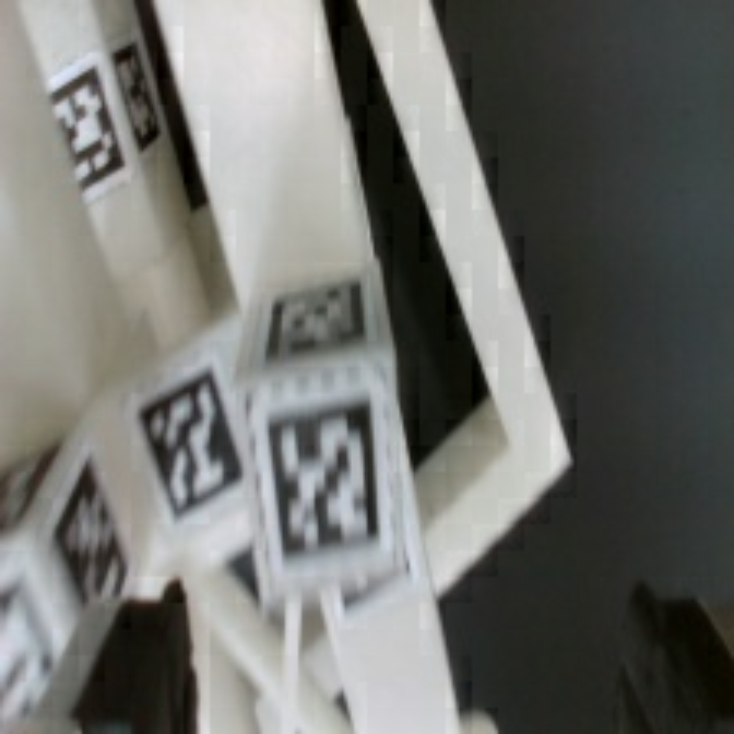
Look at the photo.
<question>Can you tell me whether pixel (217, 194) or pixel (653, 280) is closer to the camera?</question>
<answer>Pixel (217, 194).</answer>
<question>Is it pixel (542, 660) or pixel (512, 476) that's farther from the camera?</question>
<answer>Pixel (542, 660).</answer>
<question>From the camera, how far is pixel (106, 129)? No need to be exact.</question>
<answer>17cm.</answer>
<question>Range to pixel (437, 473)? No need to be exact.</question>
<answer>24cm.</answer>
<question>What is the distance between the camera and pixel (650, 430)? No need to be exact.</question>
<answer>25cm.</answer>
